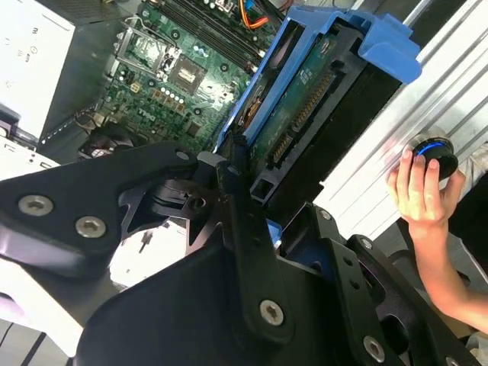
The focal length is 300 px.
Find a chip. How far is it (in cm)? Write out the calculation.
Location: (187, 75)
Edges: (174, 66), (200, 83)
Apparent size = sqrt((200 - 174)^2 + (83 - 66)^2) = 31 px
Physical size: about 4.1 cm
Depth = focal length * physical size / apparent size = 300 * 4.1 / 31 = 39.7 cm
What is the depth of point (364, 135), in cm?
47.9
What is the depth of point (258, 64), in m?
0.399
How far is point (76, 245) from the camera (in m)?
0.062
